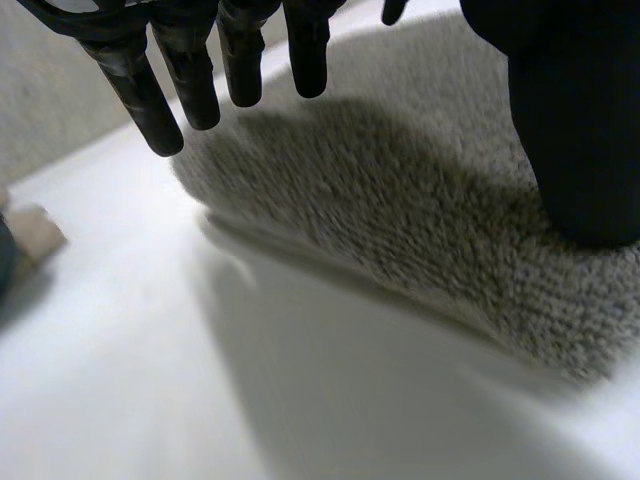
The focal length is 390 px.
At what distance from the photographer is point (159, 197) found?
31.2 cm

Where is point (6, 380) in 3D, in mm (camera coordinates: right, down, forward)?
(-163, 71, 201)

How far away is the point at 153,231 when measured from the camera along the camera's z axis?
0.889 feet

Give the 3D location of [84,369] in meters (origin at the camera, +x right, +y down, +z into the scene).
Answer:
(-0.117, 0.062, 0.192)

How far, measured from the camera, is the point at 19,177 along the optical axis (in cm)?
59.1

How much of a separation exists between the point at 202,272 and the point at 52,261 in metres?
0.146

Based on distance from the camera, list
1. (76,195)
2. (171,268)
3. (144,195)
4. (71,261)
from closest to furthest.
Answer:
(171,268)
(71,261)
(144,195)
(76,195)

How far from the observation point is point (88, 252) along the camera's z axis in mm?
281

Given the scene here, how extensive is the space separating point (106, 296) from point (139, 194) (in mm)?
130

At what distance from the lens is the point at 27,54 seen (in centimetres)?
54.2

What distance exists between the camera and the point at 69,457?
15.8 cm

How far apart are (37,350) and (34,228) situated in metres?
0.139

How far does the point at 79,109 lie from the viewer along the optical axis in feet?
1.951

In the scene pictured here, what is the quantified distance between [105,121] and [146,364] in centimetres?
56.3

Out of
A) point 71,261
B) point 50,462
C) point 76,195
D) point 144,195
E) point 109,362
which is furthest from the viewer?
point 76,195

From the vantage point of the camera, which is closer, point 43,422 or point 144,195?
point 43,422

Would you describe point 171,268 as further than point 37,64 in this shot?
No

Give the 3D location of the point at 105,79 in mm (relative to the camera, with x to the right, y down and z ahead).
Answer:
(-329, -251, 594)

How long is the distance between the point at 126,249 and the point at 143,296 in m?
0.059

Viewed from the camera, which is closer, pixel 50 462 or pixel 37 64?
pixel 50 462

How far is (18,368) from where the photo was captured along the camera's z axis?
206 mm

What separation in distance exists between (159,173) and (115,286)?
15.5 cm

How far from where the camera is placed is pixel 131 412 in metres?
0.168
